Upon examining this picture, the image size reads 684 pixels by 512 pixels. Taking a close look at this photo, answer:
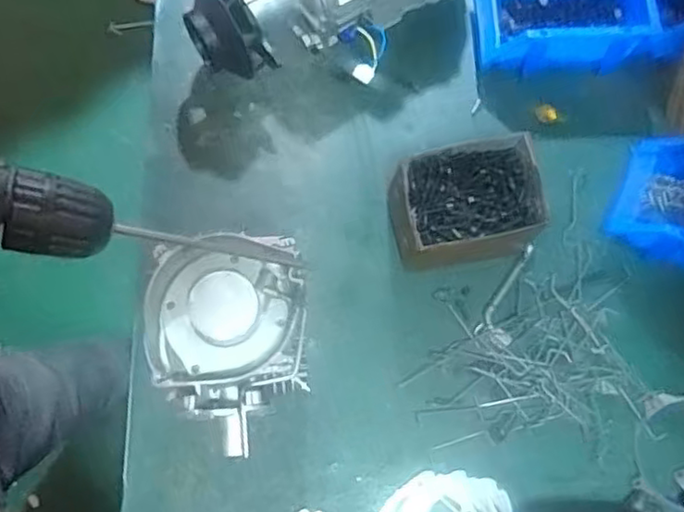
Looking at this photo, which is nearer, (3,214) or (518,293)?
(3,214)

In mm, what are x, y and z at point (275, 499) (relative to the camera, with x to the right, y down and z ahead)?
(-66, 241, 630)

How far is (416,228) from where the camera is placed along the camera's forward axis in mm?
612

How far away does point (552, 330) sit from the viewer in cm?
66.5

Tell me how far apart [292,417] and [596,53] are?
51.8cm

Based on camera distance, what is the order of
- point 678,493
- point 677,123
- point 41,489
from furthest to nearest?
point 41,489 → point 677,123 → point 678,493

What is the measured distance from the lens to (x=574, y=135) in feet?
2.429

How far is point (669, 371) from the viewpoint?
0.649 meters

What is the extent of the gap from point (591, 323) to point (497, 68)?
0.306m

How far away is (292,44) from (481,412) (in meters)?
0.467

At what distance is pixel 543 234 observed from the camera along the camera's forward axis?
0.701 meters

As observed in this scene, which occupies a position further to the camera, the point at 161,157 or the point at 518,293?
the point at 161,157

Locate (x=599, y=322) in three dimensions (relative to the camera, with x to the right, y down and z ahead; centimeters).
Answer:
(26.8, 7.0, 67.2)

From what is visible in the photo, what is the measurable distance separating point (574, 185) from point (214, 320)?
440 mm

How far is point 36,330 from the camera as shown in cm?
150.0

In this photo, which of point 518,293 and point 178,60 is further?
point 178,60

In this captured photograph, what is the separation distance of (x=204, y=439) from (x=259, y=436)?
0.056 m

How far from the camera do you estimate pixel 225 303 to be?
1.582 feet

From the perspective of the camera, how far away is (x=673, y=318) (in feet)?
2.181

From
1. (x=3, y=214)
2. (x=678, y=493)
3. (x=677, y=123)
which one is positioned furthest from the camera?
(x=677, y=123)

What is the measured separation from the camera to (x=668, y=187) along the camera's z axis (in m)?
0.706

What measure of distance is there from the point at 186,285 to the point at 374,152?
31.2 centimetres

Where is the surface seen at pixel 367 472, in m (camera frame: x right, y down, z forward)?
(0.026, 0.216, 0.635)
